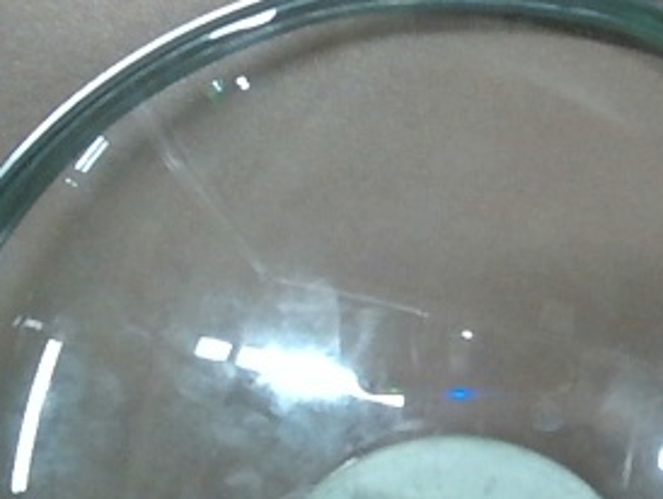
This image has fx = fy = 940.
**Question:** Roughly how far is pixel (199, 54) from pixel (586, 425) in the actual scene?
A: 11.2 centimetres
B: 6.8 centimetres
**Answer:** A: 11.2 centimetres

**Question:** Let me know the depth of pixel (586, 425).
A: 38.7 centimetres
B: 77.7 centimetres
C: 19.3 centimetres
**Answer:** C: 19.3 centimetres

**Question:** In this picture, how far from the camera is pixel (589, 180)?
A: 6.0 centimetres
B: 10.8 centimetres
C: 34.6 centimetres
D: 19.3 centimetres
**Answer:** D: 19.3 centimetres

